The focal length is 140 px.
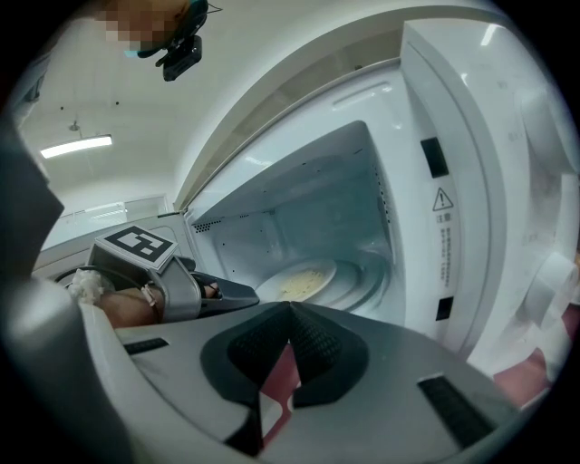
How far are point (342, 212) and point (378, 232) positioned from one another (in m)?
0.097

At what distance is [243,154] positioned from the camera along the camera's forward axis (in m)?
0.113

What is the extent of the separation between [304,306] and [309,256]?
1.030 feet

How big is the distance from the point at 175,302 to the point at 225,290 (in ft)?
0.191

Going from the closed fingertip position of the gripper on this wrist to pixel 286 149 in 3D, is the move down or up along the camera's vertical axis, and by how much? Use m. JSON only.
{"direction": "up", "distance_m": 0.114}

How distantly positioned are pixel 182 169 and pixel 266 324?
2.733 metres

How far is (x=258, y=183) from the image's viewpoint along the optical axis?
0.138m

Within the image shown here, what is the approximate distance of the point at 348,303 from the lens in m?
0.153

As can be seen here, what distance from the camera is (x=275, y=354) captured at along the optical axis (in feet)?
0.276

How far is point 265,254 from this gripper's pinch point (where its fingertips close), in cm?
28.1

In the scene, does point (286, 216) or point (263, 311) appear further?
point (286, 216)

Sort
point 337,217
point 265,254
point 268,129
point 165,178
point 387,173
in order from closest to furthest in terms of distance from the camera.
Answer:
point 387,173 < point 268,129 < point 337,217 < point 265,254 < point 165,178

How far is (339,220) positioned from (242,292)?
0.875 ft

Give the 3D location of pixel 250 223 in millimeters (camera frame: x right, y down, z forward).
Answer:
(-100, -26, 350)

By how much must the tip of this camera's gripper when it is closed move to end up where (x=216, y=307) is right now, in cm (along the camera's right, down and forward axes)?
(-7.3, 2.9, 2.3)

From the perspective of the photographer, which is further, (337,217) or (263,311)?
(337,217)

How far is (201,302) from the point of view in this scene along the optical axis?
11.5 centimetres

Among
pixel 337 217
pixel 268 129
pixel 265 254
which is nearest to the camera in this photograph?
pixel 268 129

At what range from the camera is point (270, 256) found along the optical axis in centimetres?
39.4

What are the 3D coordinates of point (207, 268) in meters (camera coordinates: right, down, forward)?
(-0.153, 0.067, 0.230)

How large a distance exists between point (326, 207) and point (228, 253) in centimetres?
25.4

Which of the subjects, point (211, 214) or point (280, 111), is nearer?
point (280, 111)

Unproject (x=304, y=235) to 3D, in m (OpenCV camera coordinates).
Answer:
(0.046, 0.006, 0.385)

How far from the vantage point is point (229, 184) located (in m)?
0.134

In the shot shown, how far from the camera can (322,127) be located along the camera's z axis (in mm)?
74

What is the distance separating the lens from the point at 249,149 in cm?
10.8

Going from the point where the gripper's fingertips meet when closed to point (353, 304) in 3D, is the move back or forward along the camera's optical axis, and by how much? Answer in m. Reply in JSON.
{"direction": "forward", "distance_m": 0.041}
